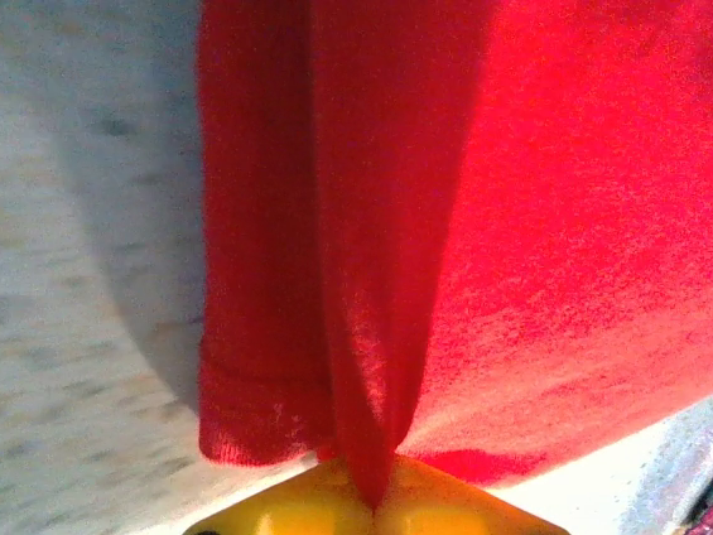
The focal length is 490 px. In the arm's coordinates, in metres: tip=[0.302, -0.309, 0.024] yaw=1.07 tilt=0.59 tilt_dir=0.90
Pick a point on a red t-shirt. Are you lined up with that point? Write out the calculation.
Red t-shirt: at (489, 213)
Spot straight below the gripper: (349, 451)
Error right in the image ≈ 0.030 m
Error up in the image ≈ 0.046 m
Image right, in the arm's axes = (cos(yaw), sin(yaw)) = (cos(1.07), sin(1.07)) = (0.480, 0.877)
Image up, in the arm's axes = (-sin(yaw), cos(yaw)) = (-0.877, 0.480)
Move = error right · image right + error up · image up = 0.030 · (0.480, 0.877) + 0.046 · (-0.877, 0.480) = (-0.026, 0.048) m
Target = tip + move = (0.302, -0.309) + (-0.026, 0.048) = (0.276, -0.261) m
Distance to move = √((-0.026)² + 0.048²) = 0.055 m
Lined up (within 0.02 m)? 0.055 ≥ 0.02, so no
